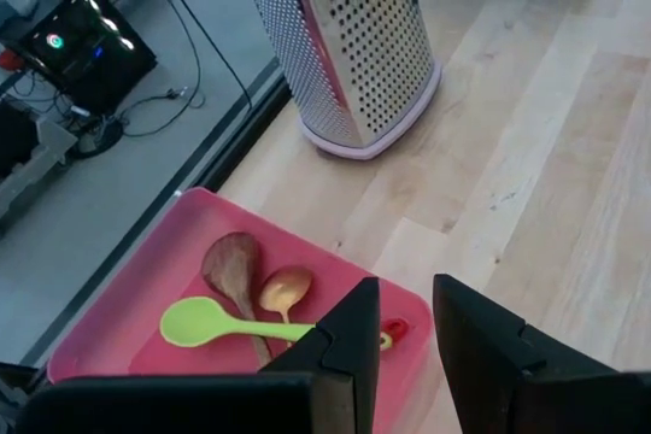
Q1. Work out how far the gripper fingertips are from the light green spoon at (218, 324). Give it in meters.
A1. Something like 0.274 meters.

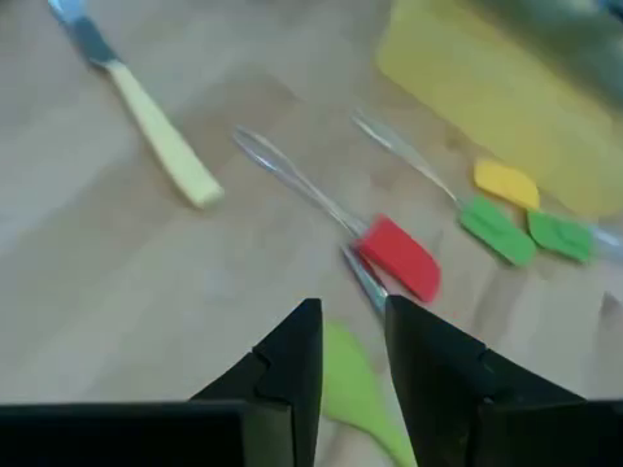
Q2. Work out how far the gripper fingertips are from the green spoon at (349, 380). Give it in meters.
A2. Something like 0.139 meters.

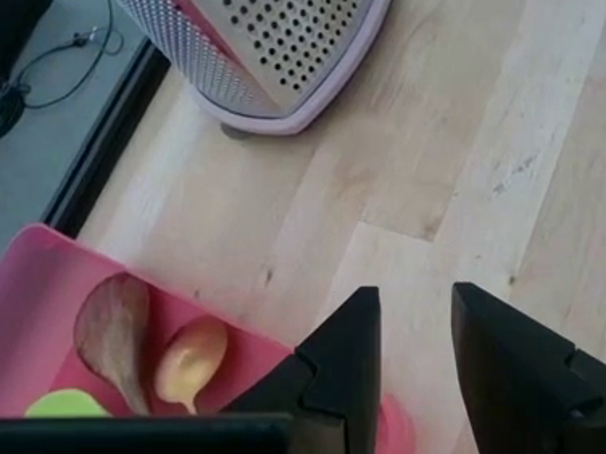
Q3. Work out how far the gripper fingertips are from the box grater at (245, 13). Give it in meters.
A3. Something like 0.209 meters.

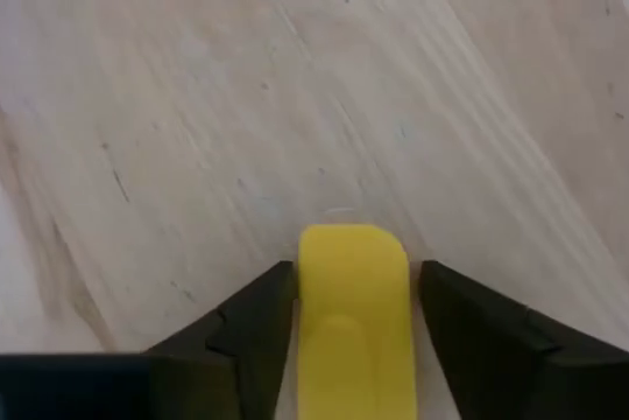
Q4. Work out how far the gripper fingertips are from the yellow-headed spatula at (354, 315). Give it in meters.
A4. Something like 0.015 meters.

